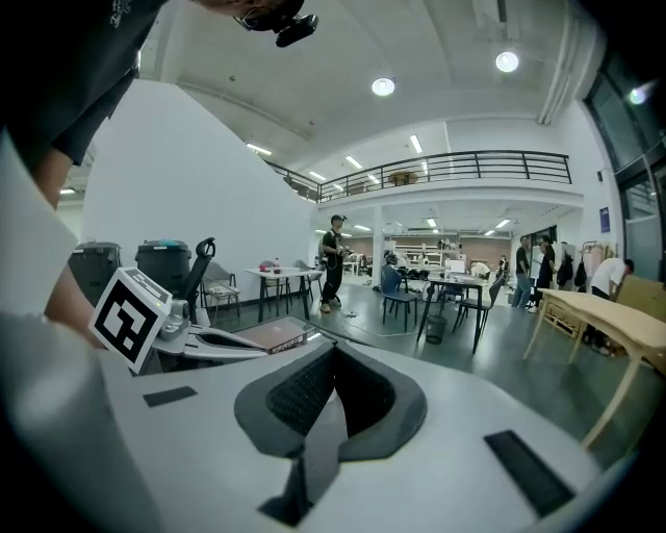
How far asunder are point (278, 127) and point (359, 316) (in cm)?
676.9

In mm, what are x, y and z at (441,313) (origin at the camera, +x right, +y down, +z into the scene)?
(1809, 813, 2294)

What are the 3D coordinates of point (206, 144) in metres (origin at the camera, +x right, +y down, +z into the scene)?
(-1.876, -1.785, 1.574)

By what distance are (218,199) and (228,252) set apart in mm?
809

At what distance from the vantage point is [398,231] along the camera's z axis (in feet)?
13.144

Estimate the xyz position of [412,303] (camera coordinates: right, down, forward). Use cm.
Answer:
(154.7, 74.8, 288.4)

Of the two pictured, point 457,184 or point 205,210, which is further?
point 457,184

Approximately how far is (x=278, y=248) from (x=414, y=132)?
579.6cm

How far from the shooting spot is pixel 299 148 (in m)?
5.637

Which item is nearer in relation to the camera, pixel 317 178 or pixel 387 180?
pixel 387 180

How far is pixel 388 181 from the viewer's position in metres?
4.191

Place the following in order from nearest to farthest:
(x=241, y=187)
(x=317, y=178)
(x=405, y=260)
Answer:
(x=241, y=187) → (x=405, y=260) → (x=317, y=178)

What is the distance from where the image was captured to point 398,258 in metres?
4.075

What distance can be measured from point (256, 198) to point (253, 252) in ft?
3.074

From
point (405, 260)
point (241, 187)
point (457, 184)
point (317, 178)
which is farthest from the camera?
point (317, 178)

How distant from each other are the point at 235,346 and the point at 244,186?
9.233 ft

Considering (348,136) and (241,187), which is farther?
(348,136)

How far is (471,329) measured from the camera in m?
1.677

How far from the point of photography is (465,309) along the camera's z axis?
192.4 cm

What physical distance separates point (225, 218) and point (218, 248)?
0.466m

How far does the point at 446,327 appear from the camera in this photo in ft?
5.985

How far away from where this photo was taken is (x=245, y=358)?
0.145m

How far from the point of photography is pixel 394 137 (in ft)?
14.827
